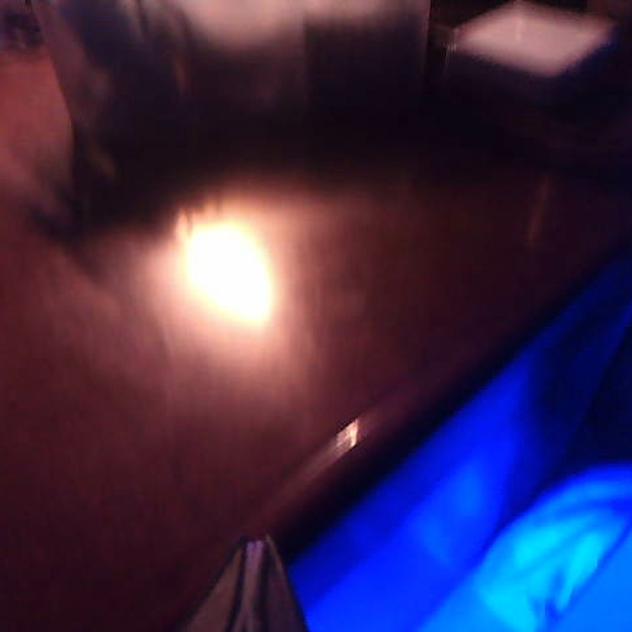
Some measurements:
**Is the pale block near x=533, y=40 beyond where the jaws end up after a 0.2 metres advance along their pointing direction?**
Yes.

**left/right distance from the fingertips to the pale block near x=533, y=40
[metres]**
Roughly 0.140 metres right for the pale block near x=533, y=40.

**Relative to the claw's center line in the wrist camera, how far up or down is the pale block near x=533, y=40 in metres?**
Just 0.032 metres up.

